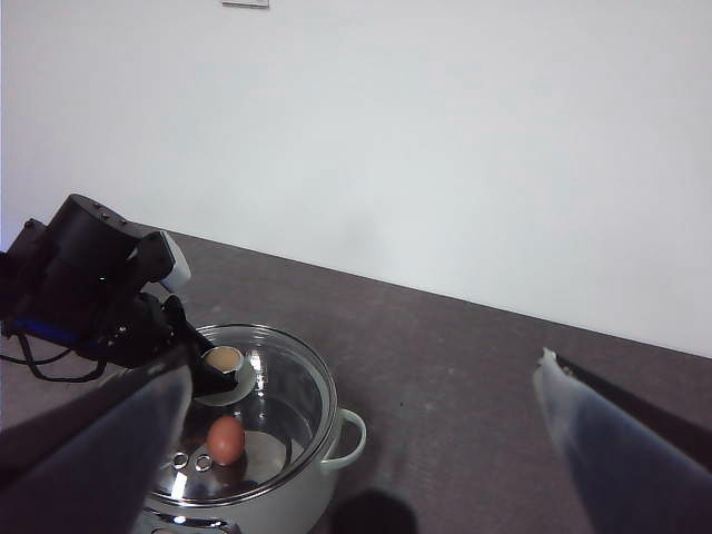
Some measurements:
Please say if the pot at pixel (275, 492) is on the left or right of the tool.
left
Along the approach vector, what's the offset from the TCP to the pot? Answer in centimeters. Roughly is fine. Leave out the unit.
24
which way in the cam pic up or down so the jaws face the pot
down
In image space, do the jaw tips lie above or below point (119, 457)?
above
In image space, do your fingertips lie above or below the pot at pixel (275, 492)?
above
